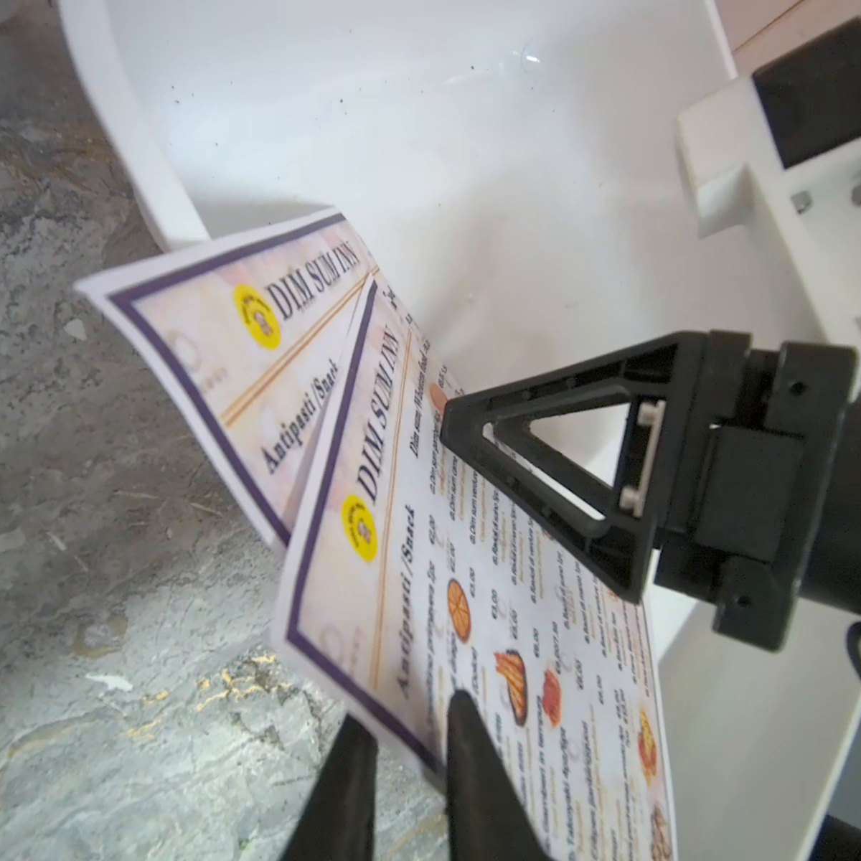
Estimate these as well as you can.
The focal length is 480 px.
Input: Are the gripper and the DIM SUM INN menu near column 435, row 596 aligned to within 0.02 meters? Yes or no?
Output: yes
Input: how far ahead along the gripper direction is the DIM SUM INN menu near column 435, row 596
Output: ~2 centimeters
